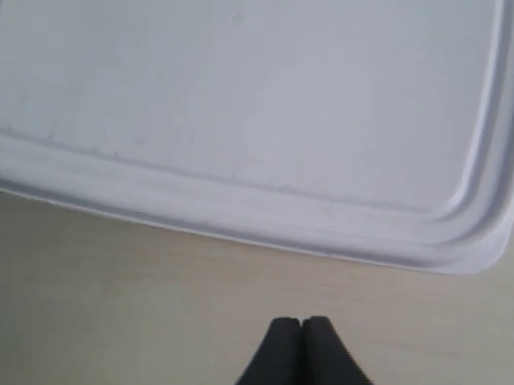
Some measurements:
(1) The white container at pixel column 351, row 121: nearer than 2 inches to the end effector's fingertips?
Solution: No
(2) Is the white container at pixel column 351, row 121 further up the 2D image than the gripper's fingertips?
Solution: Yes
